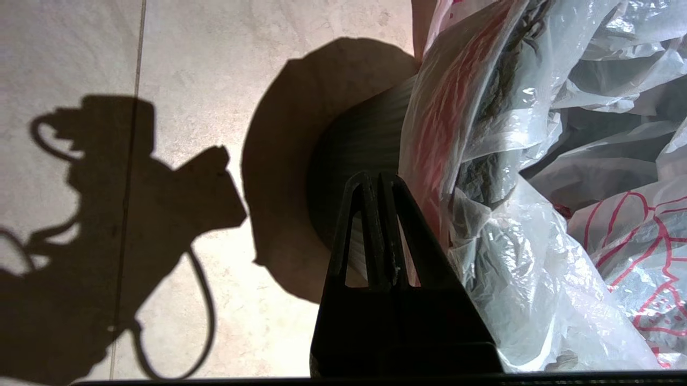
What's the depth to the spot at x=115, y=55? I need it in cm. about 30.9 cm
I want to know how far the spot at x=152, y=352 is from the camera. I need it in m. about 0.340 m
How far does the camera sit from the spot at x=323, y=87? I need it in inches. about 14.9 in
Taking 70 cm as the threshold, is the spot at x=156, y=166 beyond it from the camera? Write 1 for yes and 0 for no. 0
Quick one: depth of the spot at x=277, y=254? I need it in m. about 0.378 m
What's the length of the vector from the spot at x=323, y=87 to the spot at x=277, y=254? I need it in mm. about 187 mm
